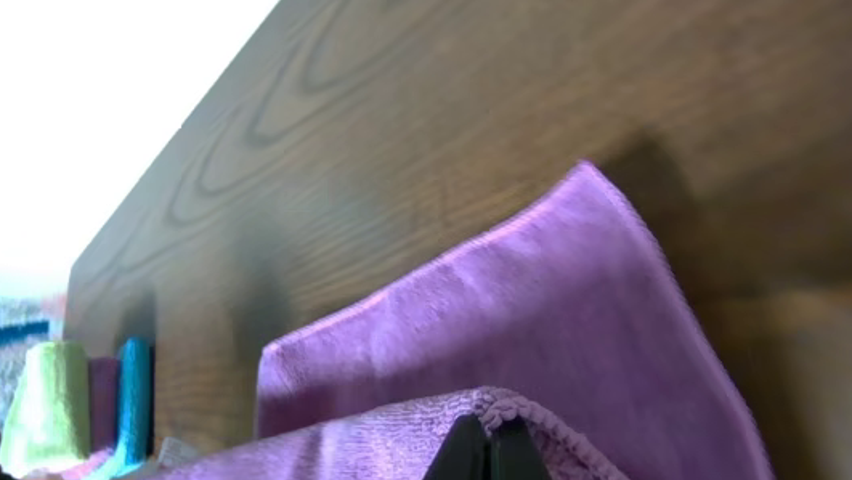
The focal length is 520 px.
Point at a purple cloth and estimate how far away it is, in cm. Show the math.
Location: (101, 365)
Edge pixels: (84, 475), (114, 358)
Size in the image = √((114 - 84)² + (475 - 358)²) = 121 px
True size ≈ 12.1 cm
Distance from the camera = focal length · true size / size in the image = 520 · 12.1 / 121 = 52.0 cm
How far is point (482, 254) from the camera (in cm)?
22.6
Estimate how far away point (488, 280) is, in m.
0.220
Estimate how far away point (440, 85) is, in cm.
27.0
